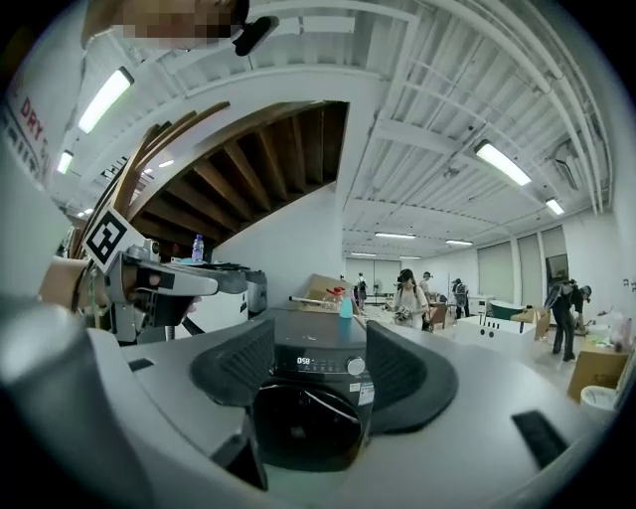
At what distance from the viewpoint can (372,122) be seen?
3.440 feet

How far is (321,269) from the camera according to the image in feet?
6.908

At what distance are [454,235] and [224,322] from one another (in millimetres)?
5555

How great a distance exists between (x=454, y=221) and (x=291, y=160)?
4089 millimetres

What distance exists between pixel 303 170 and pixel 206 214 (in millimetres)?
1207

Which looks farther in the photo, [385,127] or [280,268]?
[280,268]

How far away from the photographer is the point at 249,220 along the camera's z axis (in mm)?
1966

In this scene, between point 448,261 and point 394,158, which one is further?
point 448,261

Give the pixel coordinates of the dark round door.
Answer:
(299, 438)

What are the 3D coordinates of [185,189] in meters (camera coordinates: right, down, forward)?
(-1.149, -0.525, 0.996)

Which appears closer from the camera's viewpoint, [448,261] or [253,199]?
[253,199]

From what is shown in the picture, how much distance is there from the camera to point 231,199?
1435 millimetres

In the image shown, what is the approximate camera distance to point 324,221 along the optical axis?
86.00 inches

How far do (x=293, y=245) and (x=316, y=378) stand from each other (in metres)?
1.731

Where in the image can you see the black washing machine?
(310, 423)

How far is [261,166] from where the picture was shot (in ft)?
4.433

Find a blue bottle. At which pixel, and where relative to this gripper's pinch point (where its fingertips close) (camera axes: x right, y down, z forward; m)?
(347, 305), offset (0.190, 0.300, 0.810)

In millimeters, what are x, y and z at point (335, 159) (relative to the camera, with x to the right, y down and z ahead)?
(220, -1182, 1786)

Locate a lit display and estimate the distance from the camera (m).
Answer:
(305,365), 0.457 m

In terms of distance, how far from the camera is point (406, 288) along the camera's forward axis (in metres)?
1.815

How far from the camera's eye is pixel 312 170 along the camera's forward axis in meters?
1.807
